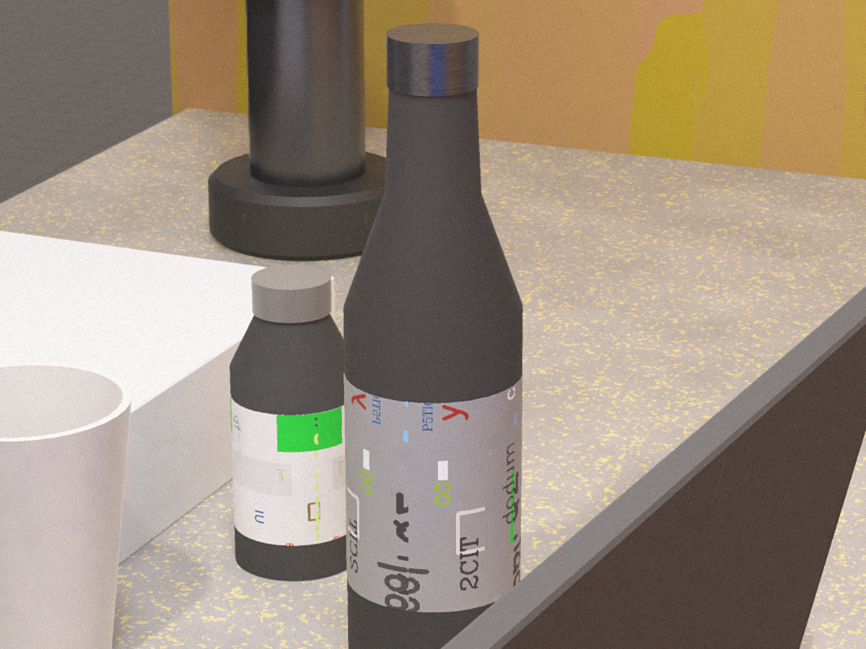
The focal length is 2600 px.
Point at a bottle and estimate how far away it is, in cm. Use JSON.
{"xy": [431, 368], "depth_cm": 84.4}
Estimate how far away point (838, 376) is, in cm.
62.5
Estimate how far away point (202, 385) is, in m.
1.05
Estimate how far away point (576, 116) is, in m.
1.56
